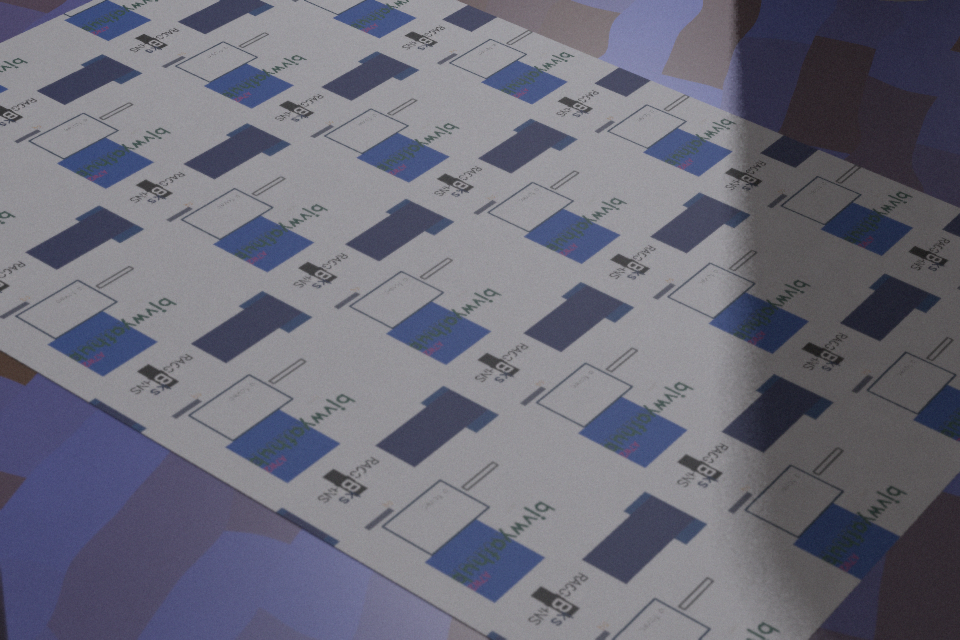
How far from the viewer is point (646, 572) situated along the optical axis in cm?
41.9

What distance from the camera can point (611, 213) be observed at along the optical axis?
527 millimetres

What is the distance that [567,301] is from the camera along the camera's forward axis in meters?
0.494

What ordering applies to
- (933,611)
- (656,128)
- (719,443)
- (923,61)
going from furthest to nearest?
(923,61), (656,128), (719,443), (933,611)

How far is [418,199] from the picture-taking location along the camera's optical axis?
52.7cm

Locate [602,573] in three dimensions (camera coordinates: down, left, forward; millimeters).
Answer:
(52, -25, 417)

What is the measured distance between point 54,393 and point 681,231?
167mm

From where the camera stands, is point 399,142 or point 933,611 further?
point 399,142

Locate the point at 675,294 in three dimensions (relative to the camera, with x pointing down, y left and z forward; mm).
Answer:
(-6, -48, 500)

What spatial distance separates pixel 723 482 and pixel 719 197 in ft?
0.381

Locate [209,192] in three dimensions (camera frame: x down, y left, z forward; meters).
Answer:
(-0.033, 0.070, 0.523)

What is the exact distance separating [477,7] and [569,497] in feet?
0.736

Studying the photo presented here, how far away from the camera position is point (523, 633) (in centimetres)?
40.2

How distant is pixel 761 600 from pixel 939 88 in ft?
0.760

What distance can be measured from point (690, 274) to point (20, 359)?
0.165 m

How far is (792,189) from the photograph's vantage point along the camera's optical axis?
21.36 inches

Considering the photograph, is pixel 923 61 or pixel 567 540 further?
pixel 923 61

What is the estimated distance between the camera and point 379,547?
0.419 meters

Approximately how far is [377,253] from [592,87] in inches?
4.20

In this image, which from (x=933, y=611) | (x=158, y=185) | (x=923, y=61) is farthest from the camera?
(x=923, y=61)

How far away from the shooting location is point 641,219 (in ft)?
1.725

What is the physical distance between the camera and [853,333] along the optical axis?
491mm

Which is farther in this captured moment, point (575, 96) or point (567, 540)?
point (575, 96)
